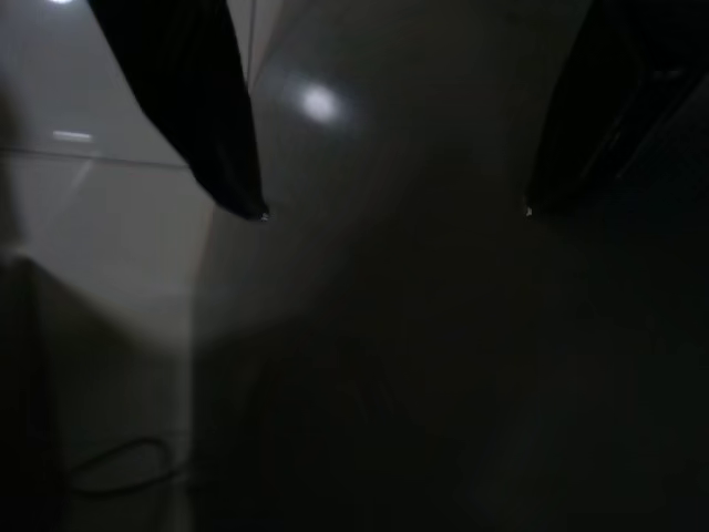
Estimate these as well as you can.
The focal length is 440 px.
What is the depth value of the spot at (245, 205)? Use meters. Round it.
0.10 m.

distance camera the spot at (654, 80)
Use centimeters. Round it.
7 cm.

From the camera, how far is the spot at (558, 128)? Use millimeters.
89 mm.

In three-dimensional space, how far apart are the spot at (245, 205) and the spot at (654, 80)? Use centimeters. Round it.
8 cm.

